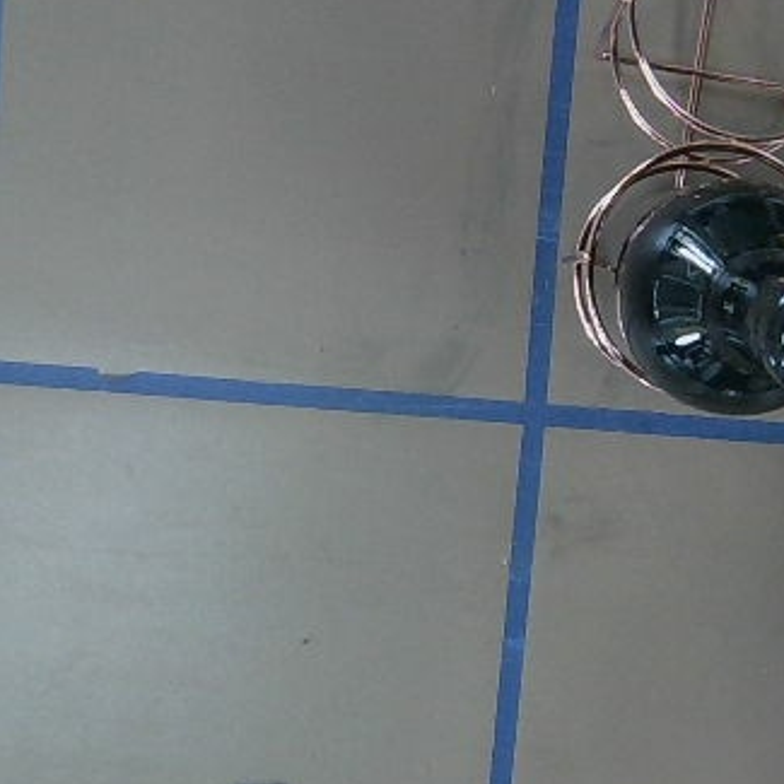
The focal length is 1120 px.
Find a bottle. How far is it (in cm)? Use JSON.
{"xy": [753, 341], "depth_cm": 25.9}
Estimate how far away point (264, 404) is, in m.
0.483
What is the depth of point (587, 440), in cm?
49.0
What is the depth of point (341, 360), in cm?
48.3
